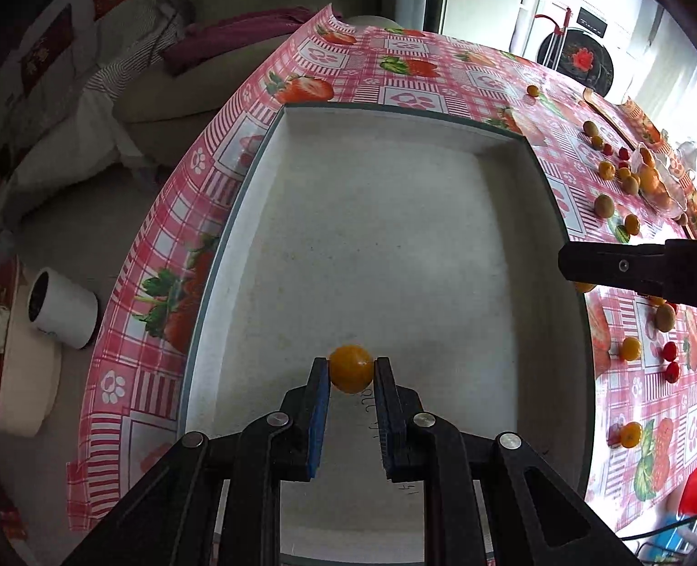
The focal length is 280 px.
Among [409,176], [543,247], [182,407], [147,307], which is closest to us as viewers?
[182,407]

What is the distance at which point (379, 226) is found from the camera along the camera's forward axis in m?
0.18

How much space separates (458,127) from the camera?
0.20 meters

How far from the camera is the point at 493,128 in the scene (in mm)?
190

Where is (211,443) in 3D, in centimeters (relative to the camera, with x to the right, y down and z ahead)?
(-4.1, 4.8, 6.7)

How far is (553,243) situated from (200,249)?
23.5 centimetres

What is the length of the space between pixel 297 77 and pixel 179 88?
655 mm

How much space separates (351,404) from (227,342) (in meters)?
0.08

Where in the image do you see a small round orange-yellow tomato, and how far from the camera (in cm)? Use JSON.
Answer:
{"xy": [351, 369], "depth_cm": 11.3}

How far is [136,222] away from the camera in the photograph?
35.57 inches

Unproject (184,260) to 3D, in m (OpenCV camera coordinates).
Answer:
(-0.102, -0.015, 0.153)

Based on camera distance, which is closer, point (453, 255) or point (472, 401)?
point (472, 401)

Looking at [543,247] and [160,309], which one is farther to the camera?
[543,247]

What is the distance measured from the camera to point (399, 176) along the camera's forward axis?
198mm

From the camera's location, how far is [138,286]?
0.12 metres

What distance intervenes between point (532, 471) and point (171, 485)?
0.10m

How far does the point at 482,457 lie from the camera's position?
62 millimetres

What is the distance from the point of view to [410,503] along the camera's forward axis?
0.11m
